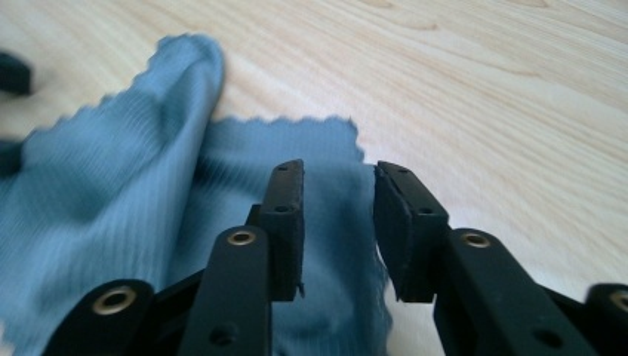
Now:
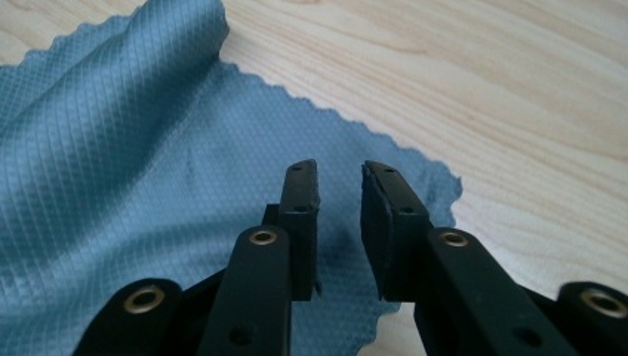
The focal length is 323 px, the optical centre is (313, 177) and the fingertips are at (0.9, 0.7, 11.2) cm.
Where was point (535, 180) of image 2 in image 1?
out of view
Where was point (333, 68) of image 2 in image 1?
[454, 86]
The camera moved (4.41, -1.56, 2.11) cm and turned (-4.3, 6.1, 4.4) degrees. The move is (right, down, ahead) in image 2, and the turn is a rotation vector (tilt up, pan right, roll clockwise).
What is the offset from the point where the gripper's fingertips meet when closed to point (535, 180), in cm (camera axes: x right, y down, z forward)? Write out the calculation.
Same point in image 1: out of view, so can't triangulate
Estimated depth ≈ 14.1 cm
Right of the camera = (x - centre x) · depth / focal length = (535 - 313) · 14.1 / 323 = 9.7 cm
Down from the camera = (y - centre y) · depth / focal length = (180 - 177) · 14.1 / 323 = 0.1 cm
Offset = (right, down, depth) - fingertips = (9.7, 0.1, 14.1) - (0.9, 0.7, 11.2) = (8.8, -0.6, 2.9) cm
Between the fingers? no
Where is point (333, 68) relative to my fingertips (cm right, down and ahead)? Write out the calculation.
Same point in image 1: (454, 86)
Lens distortion: small
Corrected for the turn = (454, 86) rotated by (4.3, -6.1, -4.4) degrees = (410, 54)
Disparity in x = 410 - 333 = 77 px
Pixels from centre = 410 - 313 = 97 px
Depth = (focal length · move right - pixels from centre · move ahead) / disparity = (323 · 4.41 - 97 · 2.11) / 77 = (1424.43 - 204.67) / 77 = 1219.76 / 77 = 15.8 cm
Right of the camera = (x - centre x) · depth / focal length = (333 - 313) · 15.8 / 323 = 1.0 cm
Down from the camera = (y - centre y) · depth / focal length = (68 - 177) · 15.8 / 323 = -5.3 cm
Offset = (right, down, depth) - fingertips = (1.0, -5.3, 15.8) - (0.9, 0.7, 11.2) = (0.1, -6.0, 4.6) cm
Between the fingers? no
